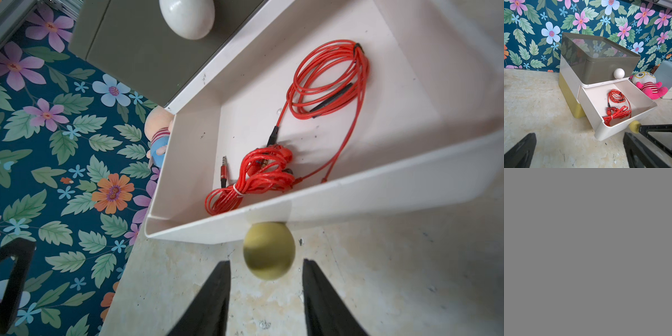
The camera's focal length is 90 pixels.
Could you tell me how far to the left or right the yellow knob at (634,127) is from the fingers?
5.0 inches to the right
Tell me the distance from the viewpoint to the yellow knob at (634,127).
Around 8.9 inches
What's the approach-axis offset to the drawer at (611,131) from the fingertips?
Around 3.0 inches
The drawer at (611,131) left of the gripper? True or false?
False
